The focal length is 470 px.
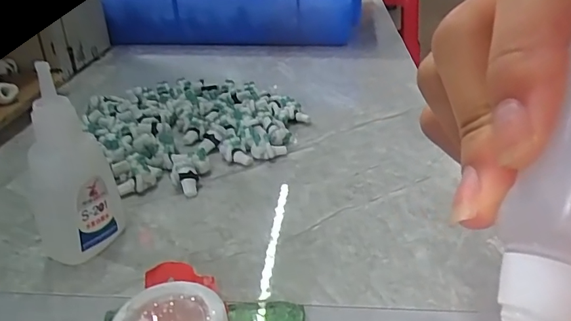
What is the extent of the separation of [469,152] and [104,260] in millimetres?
150

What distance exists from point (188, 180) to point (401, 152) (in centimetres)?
12.1

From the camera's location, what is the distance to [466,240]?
0.20m

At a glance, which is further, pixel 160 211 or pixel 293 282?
pixel 160 211

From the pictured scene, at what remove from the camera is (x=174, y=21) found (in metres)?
0.47

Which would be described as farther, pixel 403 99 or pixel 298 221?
pixel 403 99

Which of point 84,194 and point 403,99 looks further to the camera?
point 403,99

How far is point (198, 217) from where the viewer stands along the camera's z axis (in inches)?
8.67

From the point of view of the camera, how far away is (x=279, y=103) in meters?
0.32

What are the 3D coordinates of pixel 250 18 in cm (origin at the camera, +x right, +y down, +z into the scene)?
(-3.4, -13.7, 45.6)

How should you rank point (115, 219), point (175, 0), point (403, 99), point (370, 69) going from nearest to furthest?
point (115, 219)
point (403, 99)
point (370, 69)
point (175, 0)

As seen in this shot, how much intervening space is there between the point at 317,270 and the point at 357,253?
1.9 cm

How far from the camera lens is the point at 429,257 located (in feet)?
0.63

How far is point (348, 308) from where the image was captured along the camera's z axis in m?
0.17

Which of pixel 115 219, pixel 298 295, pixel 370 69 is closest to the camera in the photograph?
pixel 298 295

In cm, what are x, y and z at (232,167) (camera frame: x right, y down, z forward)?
(-2.9, 0.4, 25.8)

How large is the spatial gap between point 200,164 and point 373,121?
0.399 feet

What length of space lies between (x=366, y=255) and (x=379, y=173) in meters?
0.07

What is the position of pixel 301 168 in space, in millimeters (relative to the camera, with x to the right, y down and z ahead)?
(9, 4, 258)

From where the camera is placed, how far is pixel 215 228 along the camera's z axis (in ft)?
0.69

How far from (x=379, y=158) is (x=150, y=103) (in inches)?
6.04

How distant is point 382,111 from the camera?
1.057 ft

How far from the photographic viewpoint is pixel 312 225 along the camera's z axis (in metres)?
0.21
